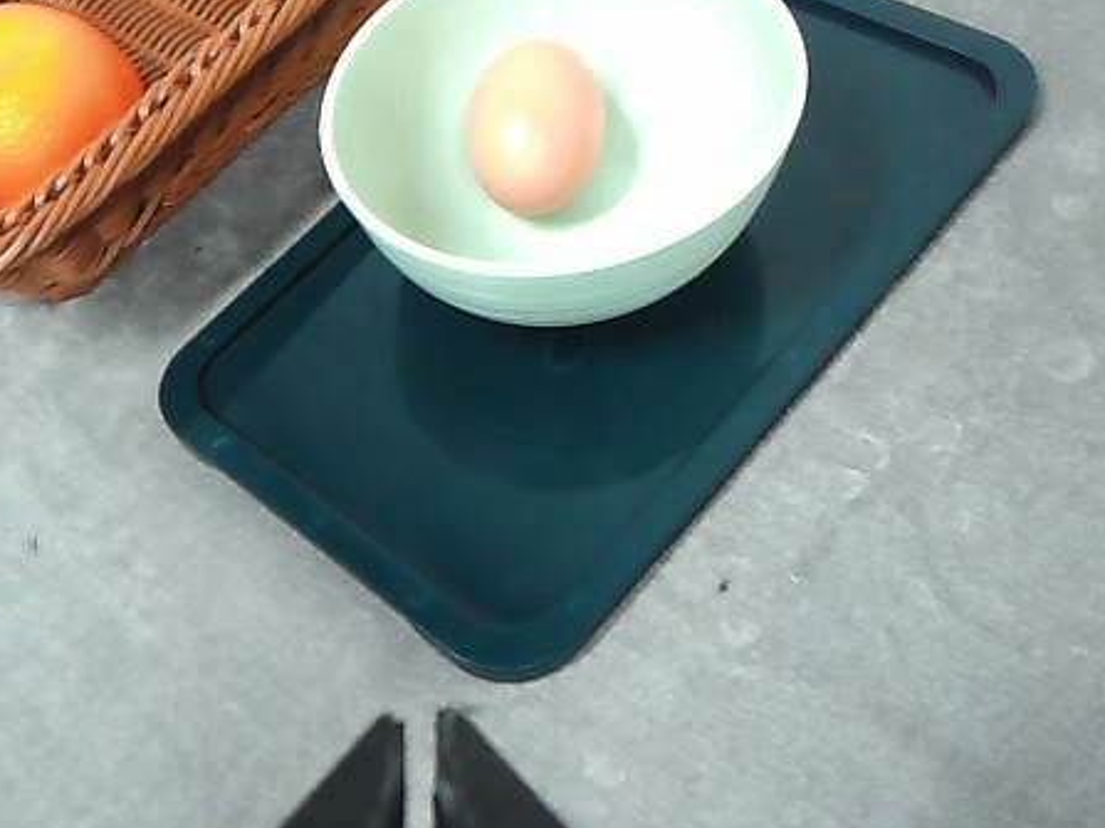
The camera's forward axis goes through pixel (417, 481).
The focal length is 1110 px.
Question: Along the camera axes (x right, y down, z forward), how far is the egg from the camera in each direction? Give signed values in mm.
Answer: (36, -112, 340)

